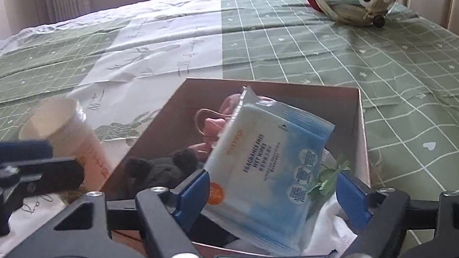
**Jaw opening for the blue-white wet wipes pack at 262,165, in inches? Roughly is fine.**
3

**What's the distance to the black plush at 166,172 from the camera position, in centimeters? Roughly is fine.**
20

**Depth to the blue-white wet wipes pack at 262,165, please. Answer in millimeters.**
210

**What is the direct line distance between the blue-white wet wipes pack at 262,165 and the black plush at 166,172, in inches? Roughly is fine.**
3

